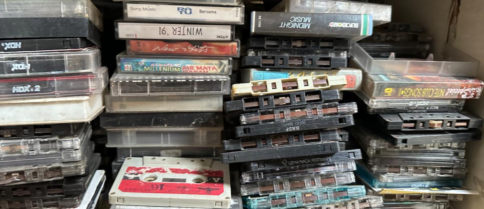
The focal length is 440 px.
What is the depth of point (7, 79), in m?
0.332
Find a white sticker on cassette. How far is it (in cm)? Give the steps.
Position in the image: (183, 12)
Edge pixels: (126, 10), (239, 14)
Size in the image = √((239 − 126)² + (14 − 10)²) = 113 px
Physical size ≈ 9.4 cm
Depth = focal length × physical size ÷ size in the image = 440 × 9.4 ÷ 113 = 36.6 cm
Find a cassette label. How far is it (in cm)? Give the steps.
Position in the image: (174, 31)
Edge pixels: (116, 28), (232, 33)
Size in the image = √((232 − 116)² + (33 − 28)²) = 116 px
Physical size ≈ 9.9 cm
Depth = focal length × physical size ÷ size in the image = 440 × 9.9 ÷ 116 = 37.6 cm
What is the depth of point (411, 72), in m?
0.412
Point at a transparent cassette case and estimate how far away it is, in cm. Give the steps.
Position in the image: (418, 65)
Edge pixels: (353, 59), (477, 65)
Size in the image = √((477 − 353)² + (65 − 59)²) = 124 px
Physical size ≈ 11.6 cm
Depth = focal length × physical size ÷ size in the image = 440 × 11.6 ÷ 124 = 41.2 cm
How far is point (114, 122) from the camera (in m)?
0.394
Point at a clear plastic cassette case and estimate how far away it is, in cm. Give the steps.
Position in the image: (167, 84)
Edge pixels: (111, 84), (230, 84)
Size in the image = 230 − 111 = 119 px
Physical size ≈ 10.3 cm
Depth = focal length × physical size ÷ size in the image = 440 × 10.3 ÷ 119 = 38.1 cm
